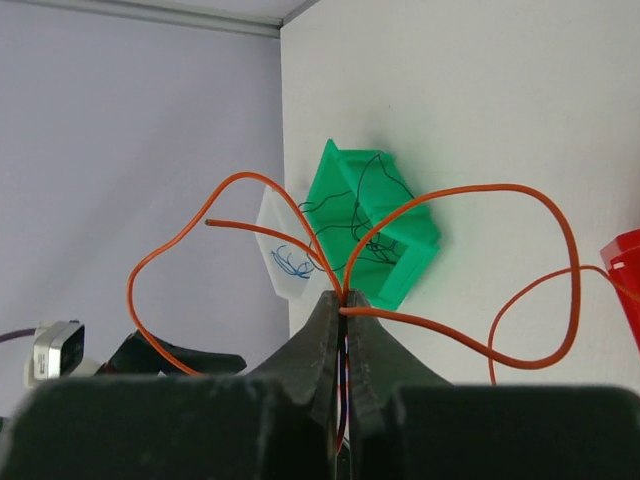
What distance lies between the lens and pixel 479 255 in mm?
420

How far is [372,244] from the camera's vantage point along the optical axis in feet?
1.804

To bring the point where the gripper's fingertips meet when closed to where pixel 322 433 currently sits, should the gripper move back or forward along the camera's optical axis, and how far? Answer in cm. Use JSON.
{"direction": "back", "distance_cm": 10.1}

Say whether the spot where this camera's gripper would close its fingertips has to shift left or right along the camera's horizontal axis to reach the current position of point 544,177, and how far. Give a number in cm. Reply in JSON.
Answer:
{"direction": "right", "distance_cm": 17.8}

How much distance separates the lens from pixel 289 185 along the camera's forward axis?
2.733 feet

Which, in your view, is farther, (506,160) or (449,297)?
(449,297)

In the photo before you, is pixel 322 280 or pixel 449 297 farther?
pixel 322 280

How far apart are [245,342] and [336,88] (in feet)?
1.849

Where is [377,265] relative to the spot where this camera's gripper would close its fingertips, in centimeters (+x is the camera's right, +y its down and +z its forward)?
(6.4, 1.3, 39.0)

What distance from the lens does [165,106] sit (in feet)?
2.631

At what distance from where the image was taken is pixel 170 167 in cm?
82.0

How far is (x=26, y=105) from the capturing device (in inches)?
28.48

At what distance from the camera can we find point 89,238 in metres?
0.782

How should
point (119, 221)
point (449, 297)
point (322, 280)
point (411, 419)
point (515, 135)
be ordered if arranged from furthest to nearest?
point (119, 221) → point (322, 280) → point (449, 297) → point (515, 135) → point (411, 419)

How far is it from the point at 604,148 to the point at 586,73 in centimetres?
5.9

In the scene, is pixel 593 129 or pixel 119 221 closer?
pixel 593 129

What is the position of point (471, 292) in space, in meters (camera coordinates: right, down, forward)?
(0.156, 0.054, 0.434)

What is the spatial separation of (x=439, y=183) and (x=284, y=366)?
414mm

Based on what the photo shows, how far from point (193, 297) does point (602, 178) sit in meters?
0.751

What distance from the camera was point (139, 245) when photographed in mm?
816

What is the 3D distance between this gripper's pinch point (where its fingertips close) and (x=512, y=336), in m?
0.306

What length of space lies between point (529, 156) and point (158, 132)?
660 mm

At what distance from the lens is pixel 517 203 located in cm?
37.3

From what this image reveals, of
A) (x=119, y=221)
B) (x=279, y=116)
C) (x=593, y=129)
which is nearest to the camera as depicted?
(x=593, y=129)

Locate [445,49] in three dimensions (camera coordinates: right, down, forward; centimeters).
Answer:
(13.0, -19.6, 43.6)

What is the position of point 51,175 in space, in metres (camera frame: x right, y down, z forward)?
(-0.445, -0.107, 0.747)

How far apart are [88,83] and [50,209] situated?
0.221 m
